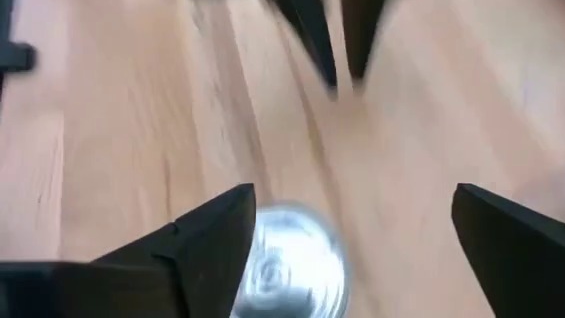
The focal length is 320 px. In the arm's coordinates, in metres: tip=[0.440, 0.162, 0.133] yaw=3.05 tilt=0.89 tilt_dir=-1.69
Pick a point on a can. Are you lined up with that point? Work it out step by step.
Can: at (290, 264)
Going straight down, the gripper lands at: (332, 250)
Gap right in the image ≈ -0.024 m
Gap up in the image ≈ -0.009 m
Image right, in the arm's axes = (cos(yaw), sin(yaw)) = (cos(3.05), sin(3.05)) = (-0.996, 0.091)
Image up, in the arm's axes = (-sin(yaw), cos(yaw)) = (-0.091, -0.996)
Move = gap right · image right + gap up · image up = -0.024 · (-0.996, 0.091) + (-0.009) · (-0.091, -0.996) = (0.025, 0.007) m
Goal = tip + move = (0.440, 0.162) + (0.025, 0.007) = (0.465, 0.169) m
Distance to move = √(0.025² + 0.007²) = 0.026 m
Lined up (within 0.02 m)? 0.026 ≥ 0.02, so no
